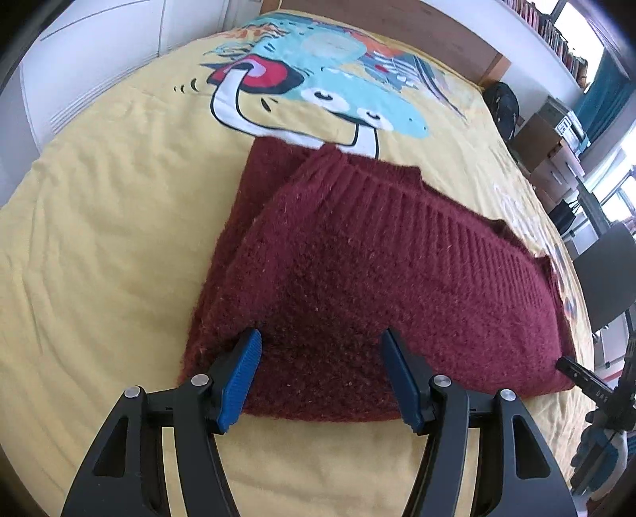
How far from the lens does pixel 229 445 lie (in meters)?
0.126

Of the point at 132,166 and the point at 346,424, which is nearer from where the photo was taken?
the point at 346,424

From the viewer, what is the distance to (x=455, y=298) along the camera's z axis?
17.4 centimetres

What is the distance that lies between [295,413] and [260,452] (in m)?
0.057

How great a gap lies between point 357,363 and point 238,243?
10.7 centimetres

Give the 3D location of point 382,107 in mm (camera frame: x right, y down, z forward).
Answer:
(137, -346, 434)

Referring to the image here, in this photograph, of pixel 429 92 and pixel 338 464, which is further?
pixel 429 92

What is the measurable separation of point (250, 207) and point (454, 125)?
0.744 m

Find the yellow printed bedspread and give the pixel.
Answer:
(99, 238)

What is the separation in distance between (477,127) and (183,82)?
106.7cm

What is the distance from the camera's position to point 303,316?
13.5 centimetres

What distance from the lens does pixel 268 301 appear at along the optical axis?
0.437 ft

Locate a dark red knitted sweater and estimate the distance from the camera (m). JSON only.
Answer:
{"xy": [378, 278], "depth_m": 0.160}

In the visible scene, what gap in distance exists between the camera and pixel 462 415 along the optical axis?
2.07 inches

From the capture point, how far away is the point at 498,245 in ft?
0.770

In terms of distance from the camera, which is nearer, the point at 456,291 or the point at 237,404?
the point at 237,404

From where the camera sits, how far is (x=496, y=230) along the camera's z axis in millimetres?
313

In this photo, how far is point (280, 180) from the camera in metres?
0.192

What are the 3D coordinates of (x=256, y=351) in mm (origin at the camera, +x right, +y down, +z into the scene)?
(-29, 39, 107)
